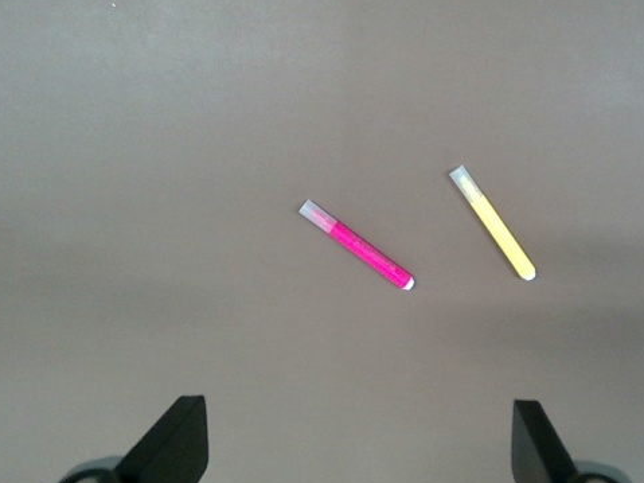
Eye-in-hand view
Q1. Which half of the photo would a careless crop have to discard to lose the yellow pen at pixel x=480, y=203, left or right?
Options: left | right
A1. right

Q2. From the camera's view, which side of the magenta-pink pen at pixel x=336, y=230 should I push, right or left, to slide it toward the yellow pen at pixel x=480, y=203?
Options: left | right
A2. left

